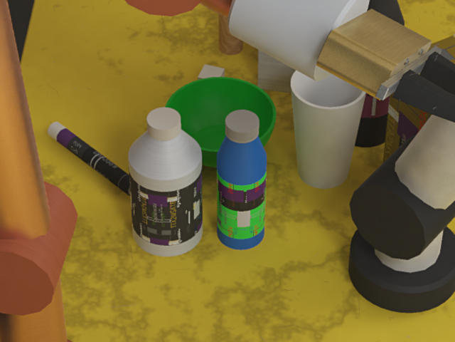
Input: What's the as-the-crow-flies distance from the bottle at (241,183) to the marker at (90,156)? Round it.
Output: 0.2 m
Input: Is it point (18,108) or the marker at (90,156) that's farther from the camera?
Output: The marker at (90,156)
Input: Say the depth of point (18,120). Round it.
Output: 1.0 m
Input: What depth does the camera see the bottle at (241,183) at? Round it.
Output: 1.3 m
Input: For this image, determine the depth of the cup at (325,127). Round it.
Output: 1.4 m
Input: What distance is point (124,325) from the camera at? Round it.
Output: 1.3 m
